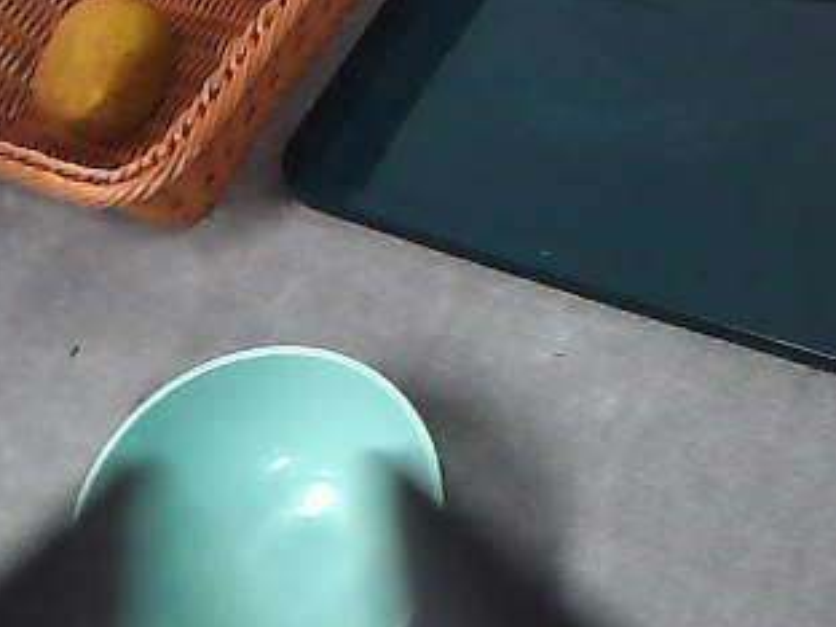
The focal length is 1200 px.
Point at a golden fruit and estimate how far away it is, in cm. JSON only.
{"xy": [105, 62], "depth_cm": 53.1}
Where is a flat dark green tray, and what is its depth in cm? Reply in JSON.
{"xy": [692, 137], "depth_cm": 44.7}
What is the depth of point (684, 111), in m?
0.456
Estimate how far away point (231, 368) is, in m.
0.396
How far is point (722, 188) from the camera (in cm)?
42.9
